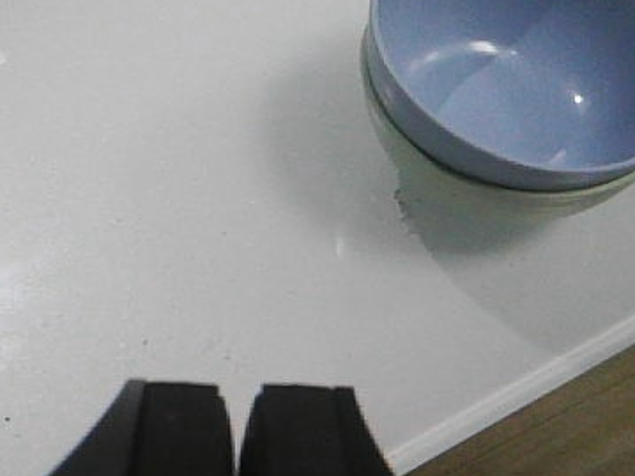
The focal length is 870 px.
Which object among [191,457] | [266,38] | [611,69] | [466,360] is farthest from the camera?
[266,38]

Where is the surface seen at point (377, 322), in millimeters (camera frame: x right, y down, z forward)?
(25, 36, 370)

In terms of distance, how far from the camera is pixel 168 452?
96 mm

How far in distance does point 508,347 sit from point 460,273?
0.038m

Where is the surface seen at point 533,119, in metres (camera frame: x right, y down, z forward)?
(0.098, -0.054, 0.409)

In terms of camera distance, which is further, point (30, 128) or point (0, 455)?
point (30, 128)

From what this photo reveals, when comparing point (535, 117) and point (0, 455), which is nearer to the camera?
point (0, 455)

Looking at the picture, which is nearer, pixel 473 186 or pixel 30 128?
pixel 473 186

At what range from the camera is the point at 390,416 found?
34.9cm

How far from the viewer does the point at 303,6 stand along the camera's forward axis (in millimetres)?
459

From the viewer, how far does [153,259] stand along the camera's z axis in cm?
37.8

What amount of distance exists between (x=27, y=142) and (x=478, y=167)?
0.213 metres

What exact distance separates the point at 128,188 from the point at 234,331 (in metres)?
0.088

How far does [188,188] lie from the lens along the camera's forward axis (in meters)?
0.398

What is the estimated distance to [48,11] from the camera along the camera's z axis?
17.65 inches

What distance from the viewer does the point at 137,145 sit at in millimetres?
409

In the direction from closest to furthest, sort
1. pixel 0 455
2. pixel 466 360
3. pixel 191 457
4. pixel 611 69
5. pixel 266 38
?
pixel 191 457 → pixel 0 455 → pixel 466 360 → pixel 611 69 → pixel 266 38

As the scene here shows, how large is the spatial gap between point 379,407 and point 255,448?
0.830ft

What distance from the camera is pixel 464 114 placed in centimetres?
40.3

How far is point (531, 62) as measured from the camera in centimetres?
41.9

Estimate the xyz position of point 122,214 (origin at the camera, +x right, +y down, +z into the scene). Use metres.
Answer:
(-0.089, -0.011, 0.389)

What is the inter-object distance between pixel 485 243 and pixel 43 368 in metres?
0.198

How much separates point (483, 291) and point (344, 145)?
0.313ft
